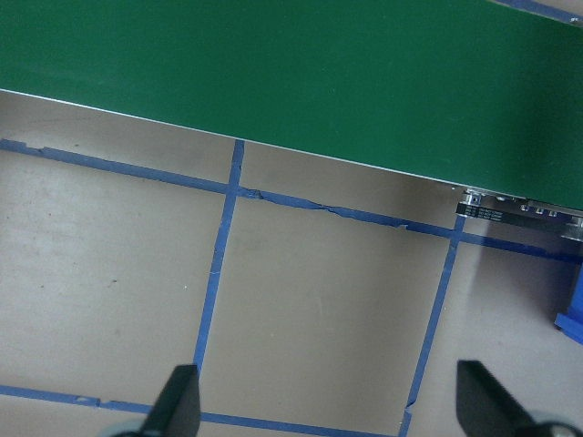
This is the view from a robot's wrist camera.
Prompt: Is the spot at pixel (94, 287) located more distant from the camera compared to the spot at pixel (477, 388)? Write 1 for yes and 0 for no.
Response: 1

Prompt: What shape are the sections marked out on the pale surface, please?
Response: Roughly rectangular

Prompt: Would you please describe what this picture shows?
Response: A wide green surface with a straight edge lies above a pale floor or panel marked with a grid of blue lines, with dark blurry gripper tips at the bottom and a metallic part and a blue object at the right.

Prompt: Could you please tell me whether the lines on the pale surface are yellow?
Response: The lines on the pale surface are actually blue, not yellow.

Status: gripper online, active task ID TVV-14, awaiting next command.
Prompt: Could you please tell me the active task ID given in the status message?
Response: The active task ID is TVV-14.

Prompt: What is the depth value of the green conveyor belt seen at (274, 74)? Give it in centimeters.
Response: about 32.4 centimeters

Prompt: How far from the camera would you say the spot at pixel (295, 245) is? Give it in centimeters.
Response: about 41.9 centimeters

